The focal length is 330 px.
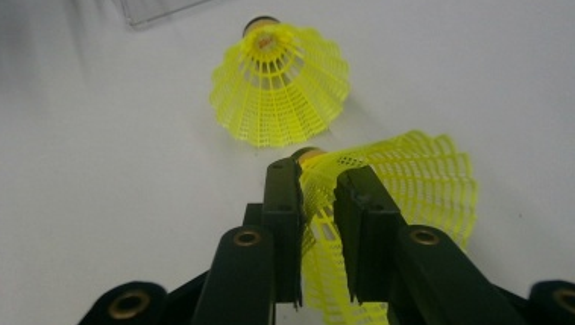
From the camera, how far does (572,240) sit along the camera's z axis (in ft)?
0.466

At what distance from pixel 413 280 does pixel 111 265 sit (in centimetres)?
14.5

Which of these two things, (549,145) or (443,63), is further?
(443,63)

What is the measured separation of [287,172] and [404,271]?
0.145ft

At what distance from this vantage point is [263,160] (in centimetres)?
17.5

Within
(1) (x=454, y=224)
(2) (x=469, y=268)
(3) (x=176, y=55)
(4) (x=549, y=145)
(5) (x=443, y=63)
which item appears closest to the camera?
(2) (x=469, y=268)

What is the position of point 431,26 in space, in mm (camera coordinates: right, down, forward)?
(92, -86, 209)

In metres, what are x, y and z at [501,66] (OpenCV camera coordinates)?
(0.124, -0.056, 0.189)

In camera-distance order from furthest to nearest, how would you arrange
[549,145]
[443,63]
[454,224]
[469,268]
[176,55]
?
[176,55], [443,63], [549,145], [454,224], [469,268]

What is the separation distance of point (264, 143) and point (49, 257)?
0.119 meters

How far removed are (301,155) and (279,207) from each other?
93 mm

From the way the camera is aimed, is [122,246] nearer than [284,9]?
Yes

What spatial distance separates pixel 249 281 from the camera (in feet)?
0.189

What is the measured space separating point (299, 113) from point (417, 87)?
70mm

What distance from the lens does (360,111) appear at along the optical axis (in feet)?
0.602

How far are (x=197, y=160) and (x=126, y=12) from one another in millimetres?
142

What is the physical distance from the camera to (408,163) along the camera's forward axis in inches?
6.01

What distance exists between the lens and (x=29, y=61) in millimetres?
226

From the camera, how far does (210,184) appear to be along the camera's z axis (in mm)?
171

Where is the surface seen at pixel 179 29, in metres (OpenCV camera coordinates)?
(-0.074, -0.092, 0.228)

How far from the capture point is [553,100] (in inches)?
6.91

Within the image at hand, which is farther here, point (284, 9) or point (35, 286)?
point (284, 9)

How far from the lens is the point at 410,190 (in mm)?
148
